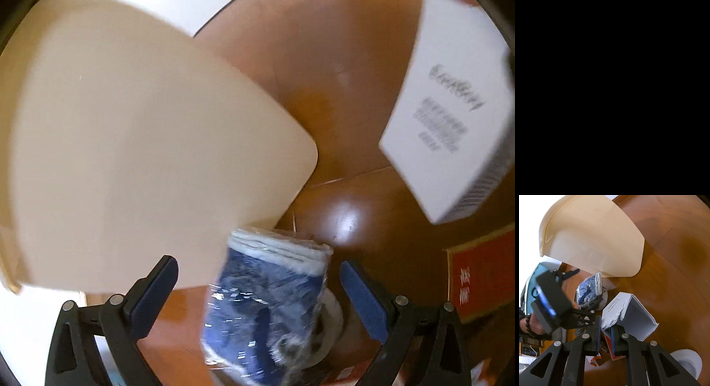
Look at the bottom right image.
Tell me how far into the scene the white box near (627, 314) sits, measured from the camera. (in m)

That's 0.132m.

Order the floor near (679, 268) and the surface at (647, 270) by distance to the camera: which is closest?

It's the floor near (679, 268).

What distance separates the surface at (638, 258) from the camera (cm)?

Roughly 23.5cm from the viewpoint.

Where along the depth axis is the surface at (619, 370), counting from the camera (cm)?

17.4cm from the camera.

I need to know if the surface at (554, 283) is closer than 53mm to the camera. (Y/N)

N

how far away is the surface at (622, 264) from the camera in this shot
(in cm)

About 21.7cm.

